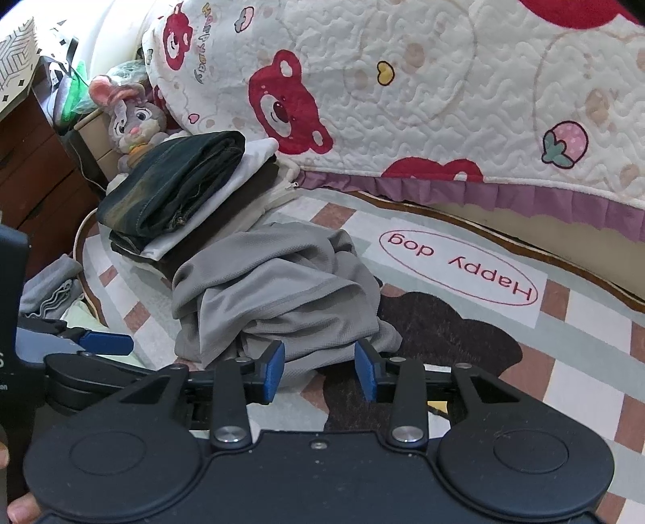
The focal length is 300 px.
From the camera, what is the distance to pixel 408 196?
0.520 metres

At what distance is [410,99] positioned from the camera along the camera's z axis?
38.2 centimetres

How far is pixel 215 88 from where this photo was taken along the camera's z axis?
638 millimetres

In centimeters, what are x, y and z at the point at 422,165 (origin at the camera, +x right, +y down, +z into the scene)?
(17.4, -19.2, 45.5)

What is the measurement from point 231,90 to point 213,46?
0.442 feet

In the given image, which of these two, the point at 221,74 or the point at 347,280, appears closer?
the point at 347,280

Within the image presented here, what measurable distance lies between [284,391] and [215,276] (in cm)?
17.3

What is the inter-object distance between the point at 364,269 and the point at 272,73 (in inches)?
17.44

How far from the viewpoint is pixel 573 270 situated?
1.171 ft

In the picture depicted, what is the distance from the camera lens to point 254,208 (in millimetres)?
585

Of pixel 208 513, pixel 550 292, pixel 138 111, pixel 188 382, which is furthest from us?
pixel 138 111

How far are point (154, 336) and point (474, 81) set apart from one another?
64.6cm

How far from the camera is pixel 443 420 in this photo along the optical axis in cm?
27.6

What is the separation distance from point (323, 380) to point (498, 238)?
366 mm

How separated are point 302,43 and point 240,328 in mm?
487

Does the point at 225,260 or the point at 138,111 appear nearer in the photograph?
the point at 225,260

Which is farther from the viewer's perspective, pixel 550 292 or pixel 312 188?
pixel 312 188

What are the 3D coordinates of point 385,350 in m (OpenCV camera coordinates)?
(0.080, 0.085, 0.347)

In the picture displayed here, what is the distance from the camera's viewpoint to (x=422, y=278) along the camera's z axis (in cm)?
42.9

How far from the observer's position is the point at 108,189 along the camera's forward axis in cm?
68.6

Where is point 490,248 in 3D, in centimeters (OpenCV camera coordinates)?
(28.1, -5.1, 43.0)

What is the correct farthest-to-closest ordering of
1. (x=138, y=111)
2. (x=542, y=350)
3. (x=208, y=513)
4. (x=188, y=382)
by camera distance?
1. (x=138, y=111)
2. (x=542, y=350)
3. (x=188, y=382)
4. (x=208, y=513)

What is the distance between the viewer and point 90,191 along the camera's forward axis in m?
0.653
